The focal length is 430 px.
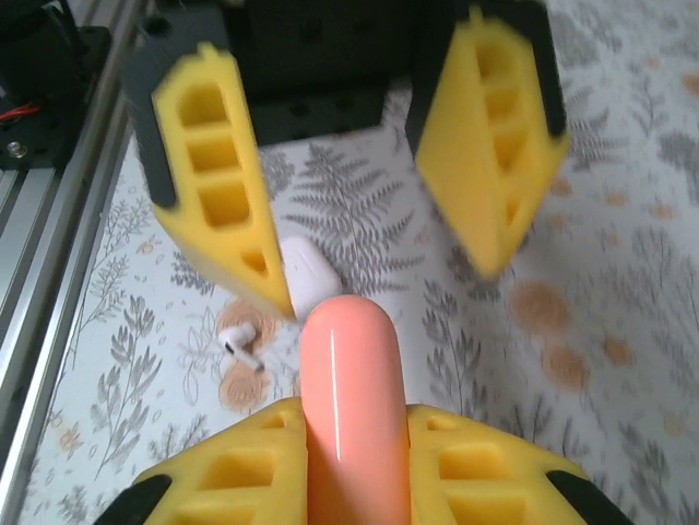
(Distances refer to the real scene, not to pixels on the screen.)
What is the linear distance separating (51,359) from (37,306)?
4.6cm

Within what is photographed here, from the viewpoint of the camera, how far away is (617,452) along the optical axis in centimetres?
24.0

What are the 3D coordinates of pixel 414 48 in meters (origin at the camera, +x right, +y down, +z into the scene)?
(0.020, -0.069, 0.138)

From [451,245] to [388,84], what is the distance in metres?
0.183

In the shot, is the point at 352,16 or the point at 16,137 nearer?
the point at 352,16

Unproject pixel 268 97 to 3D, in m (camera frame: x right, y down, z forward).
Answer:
(-0.028, -0.054, 0.140)

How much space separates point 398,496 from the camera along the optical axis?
7.1 cm

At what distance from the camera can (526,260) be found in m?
0.308

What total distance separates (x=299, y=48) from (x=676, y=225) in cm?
33.3

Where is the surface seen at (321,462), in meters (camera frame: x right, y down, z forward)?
(-0.005, 0.034, 0.073)

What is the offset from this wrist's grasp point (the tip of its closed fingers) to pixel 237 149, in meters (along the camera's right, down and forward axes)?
(-0.028, -0.062, 0.005)

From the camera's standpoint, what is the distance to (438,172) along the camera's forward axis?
0.138m

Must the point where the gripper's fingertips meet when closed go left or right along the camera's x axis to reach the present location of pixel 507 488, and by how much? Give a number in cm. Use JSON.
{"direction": "right", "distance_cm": 2.1}

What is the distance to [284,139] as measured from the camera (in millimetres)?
155

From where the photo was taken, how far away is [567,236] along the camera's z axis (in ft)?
1.049

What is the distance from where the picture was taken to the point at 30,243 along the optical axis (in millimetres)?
316

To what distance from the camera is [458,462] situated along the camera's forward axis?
0.070m

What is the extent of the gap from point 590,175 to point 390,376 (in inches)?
13.57

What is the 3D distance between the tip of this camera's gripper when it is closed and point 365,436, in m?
0.020

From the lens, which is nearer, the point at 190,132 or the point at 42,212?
the point at 190,132

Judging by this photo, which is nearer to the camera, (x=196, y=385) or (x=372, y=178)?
(x=196, y=385)

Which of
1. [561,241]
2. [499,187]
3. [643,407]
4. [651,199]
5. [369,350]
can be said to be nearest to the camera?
[369,350]

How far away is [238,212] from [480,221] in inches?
2.55

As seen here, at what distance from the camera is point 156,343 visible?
27.2 centimetres

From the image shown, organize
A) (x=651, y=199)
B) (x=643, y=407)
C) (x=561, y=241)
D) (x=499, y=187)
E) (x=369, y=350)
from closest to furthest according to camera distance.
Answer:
1. (x=369, y=350)
2. (x=499, y=187)
3. (x=643, y=407)
4. (x=561, y=241)
5. (x=651, y=199)

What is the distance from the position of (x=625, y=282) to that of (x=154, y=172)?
1.030 ft

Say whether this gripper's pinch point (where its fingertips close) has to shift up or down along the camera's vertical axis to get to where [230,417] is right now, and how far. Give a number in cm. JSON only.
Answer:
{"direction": "down", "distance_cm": 5.5}
